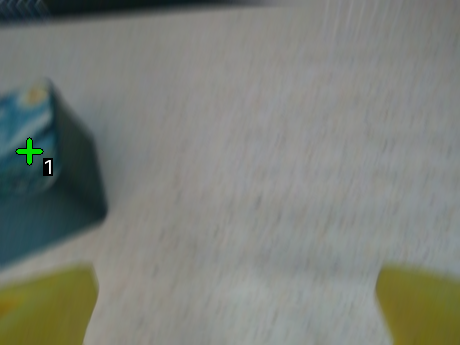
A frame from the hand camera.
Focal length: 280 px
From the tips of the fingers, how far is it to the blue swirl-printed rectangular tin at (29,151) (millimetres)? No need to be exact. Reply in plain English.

The separation between the fingertips and the blue swirl-printed rectangular tin at (29,151) measures 207 mm.

